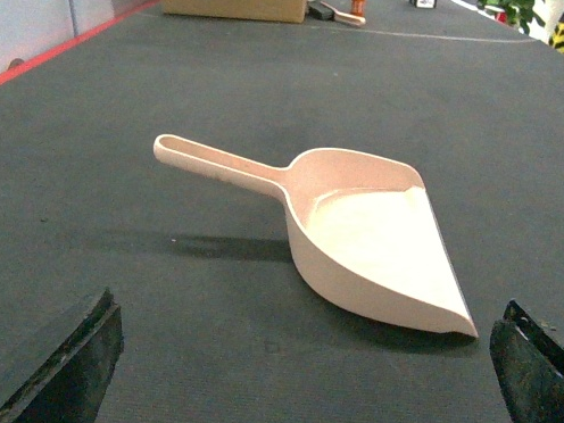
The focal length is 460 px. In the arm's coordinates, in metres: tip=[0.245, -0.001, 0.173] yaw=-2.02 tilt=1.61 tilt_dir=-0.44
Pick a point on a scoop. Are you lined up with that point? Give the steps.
Scoop: pixel (367, 238)
Going straight down, the gripper lands: below the picture
Gap right in the picture ~ 0.085 m
Gap up in the picture ~ 0.309 m
Picture right, in the arm's axes = (cos(yaw), sin(yaw)) = (cos(-2.02), sin(-2.02)) = (-0.434, -0.901)
Picture up, in the arm's axes = (-sin(yaw), cos(yaw)) = (0.901, -0.434)
Move = gap right * picture right + gap up * picture up = 0.085 * (-0.434, -0.901) + 0.309 * (0.901, -0.434) = (0.242, -0.211) m
Target = tip + move = (0.245, -0.001) + (0.242, -0.211) = (0.487, -0.212) m
Distance to move = sqrt(0.242**2 + (-0.211)**2) = 0.321 m
Lined up (within 0.02 m)? 0.321 >= 0.02, so no
